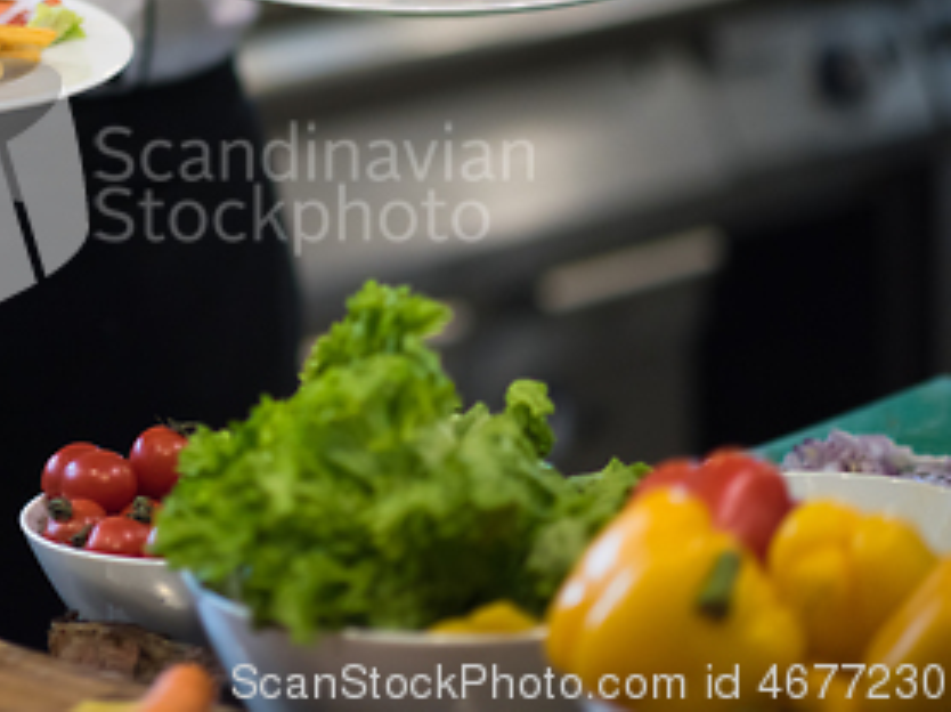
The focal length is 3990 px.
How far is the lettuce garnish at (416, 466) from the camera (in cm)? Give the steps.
Edges: (273, 400), (540, 615)
Actual size: about 15.0 cm
Apparent size = sqrt((540 - 273)^2 + (615 - 400)^2) = 343 px
Depth = focal length * actual size / apparent size = 3990 * 15.0 / 343 = 174.5 cm
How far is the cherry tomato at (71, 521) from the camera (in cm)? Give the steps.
Edges: (46, 516), (105, 516)
Actual size: about 2.8 cm
Apparent size = 105 - 46 = 59 px
Depth = focal length * actual size / apparent size = 3990 * 2.8 / 59 = 189.4 cm
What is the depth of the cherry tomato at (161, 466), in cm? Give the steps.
Edges: (163, 425), (146, 495)
Actual size: about 3.5 cm
Apparent size = sqrt((163 - 146)^2 + (495 - 425)^2) = 72 px
Depth = focal length * actual size / apparent size = 3990 * 3.5 / 72 = 194.0 cm
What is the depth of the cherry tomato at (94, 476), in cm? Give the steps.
Edges: (64, 466), (137, 494)
Actual size: about 3.7 cm
Apparent size = sqrt((137 - 64)^2 + (494 - 466)^2) = 78 px
Depth = focal length * actual size / apparent size = 3990 * 3.7 / 78 = 189.3 cm
